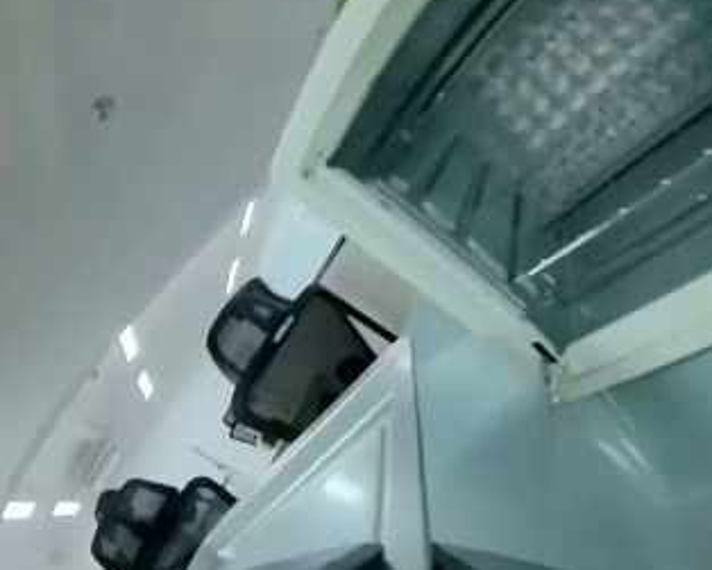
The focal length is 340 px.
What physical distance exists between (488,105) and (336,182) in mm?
249

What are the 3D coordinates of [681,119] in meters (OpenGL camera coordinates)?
(0.303, 0.185, -0.248)

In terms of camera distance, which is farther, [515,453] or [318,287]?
[318,287]

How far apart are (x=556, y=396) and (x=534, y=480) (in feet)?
0.208

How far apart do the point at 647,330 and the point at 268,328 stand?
2.939ft

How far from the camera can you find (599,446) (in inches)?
6.48

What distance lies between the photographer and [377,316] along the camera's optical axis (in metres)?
1.257

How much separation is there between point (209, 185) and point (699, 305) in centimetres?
361.0

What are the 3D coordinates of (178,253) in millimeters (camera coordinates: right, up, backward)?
(-1517, 315, -2887)

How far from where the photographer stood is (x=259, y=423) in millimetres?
822

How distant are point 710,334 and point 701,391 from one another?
0.033 m

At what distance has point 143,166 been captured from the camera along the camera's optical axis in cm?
288.4

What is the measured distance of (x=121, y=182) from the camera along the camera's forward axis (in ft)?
8.899

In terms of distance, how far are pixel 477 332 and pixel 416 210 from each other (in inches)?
3.71

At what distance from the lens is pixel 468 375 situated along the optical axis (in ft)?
1.324

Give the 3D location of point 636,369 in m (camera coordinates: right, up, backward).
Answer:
(0.171, -0.043, -0.165)

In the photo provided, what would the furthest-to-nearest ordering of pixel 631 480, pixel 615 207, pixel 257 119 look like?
pixel 257 119, pixel 615 207, pixel 631 480

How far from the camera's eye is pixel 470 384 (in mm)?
382

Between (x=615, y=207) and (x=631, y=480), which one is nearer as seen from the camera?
(x=631, y=480)

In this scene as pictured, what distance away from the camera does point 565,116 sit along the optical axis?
326 millimetres

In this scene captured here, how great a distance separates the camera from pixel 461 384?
401mm

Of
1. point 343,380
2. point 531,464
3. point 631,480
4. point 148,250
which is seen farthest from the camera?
point 148,250

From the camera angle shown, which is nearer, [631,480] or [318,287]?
[631,480]
